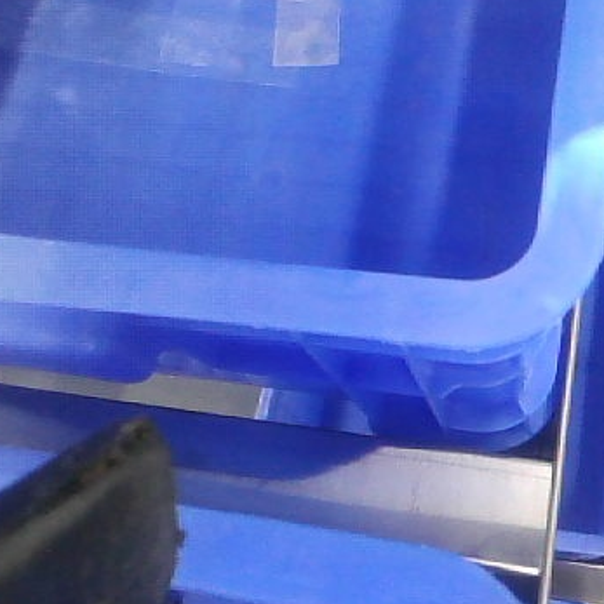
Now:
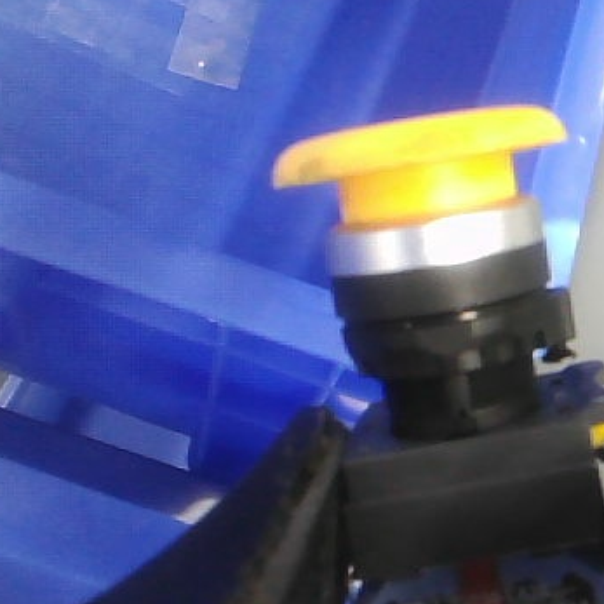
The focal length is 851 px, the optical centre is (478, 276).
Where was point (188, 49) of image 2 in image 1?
[287, 39]
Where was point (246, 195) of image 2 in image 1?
[368, 163]
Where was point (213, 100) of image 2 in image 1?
[319, 81]
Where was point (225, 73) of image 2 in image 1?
[325, 52]
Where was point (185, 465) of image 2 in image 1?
[371, 432]
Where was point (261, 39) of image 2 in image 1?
[350, 5]
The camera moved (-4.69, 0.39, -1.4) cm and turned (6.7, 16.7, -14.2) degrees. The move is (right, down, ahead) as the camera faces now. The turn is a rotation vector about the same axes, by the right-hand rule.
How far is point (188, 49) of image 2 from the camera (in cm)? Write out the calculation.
Same point in image 1: (287, 39)
Lens distortion: small
With the camera's turn undone = (287, 39) rotated by (-6.7, -16.7, 14.2) degrees = (73, 50)
Disparity in x = 73 - 188 = -115 px
Pixels from centre = 73 - 478 = -405 px
Depth = (focal length * move right - pixels from centre * move ahead) / disparity = (851 * (-4.69) - (-405) * (-1.4)) / (-115) = (-3991.19 - 567) / (-115) = -4558.19 / (-115) = 39.6 cm
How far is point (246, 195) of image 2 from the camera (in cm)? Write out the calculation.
Same point in image 1: (368, 163)
Lens distortion: small
With the camera's turn undone = (368, 163) rotated by (-6.7, -16.7, 14.2) degrees = (125, 201)
Disparity in x = 125 - 246 = -121 px
Pixels from centre = 125 - 478 = -353 px
Depth = (focal length * move right - pixels from centre * move ahead) / disparity = (851 * (-4.69) - (-353) * (-1.4)) / (-121) = (-3991.19 - 494.2) / (-121) = -4485.39 / (-121) = 37.1 cm
